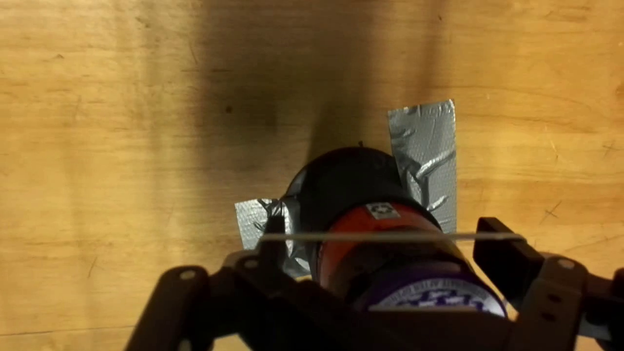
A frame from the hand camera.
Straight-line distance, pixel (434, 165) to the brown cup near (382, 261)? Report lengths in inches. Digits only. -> 5.1
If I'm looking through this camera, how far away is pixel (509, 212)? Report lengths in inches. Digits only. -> 11.3
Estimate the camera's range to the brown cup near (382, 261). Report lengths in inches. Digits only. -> 6.2
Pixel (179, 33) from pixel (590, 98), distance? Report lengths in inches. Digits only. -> 11.5
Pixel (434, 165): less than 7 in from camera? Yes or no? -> no
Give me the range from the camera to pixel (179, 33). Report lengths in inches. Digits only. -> 8.5
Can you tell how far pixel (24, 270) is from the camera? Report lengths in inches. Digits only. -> 9.7
